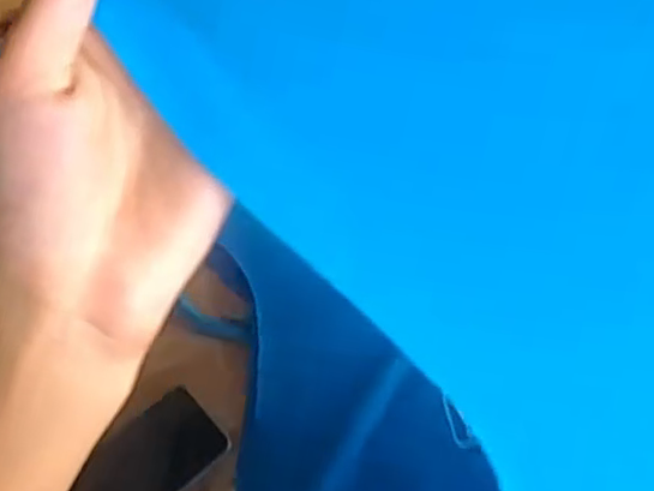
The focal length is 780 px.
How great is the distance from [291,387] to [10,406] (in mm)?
419

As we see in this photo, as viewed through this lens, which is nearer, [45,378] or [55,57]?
[55,57]

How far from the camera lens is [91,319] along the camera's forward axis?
228 mm

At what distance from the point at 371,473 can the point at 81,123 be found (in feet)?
1.532

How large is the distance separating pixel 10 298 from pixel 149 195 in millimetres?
52

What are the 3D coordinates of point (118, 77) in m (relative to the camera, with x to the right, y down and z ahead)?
(-0.062, -0.049, 0.232)

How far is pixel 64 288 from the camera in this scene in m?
0.224

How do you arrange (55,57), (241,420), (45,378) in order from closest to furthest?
(55,57) < (45,378) < (241,420)

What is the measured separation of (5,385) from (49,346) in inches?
0.88

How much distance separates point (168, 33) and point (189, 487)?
0.472 metres

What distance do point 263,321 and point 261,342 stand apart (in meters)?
0.018

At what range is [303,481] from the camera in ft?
2.050

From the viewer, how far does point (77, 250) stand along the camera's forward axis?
0.725ft

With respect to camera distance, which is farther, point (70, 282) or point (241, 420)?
point (241, 420)

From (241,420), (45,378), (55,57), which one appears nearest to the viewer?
(55,57)

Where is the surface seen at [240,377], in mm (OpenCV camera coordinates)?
(-74, 112, 649)

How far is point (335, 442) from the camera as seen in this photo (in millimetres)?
632

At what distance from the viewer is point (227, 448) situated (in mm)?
628

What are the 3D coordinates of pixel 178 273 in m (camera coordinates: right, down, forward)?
(-0.046, 0.009, 0.238)

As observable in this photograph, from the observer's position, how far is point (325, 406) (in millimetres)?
639

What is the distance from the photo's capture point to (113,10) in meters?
0.224

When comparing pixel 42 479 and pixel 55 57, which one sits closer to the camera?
pixel 55 57

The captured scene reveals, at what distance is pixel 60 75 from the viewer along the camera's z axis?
0.215 metres
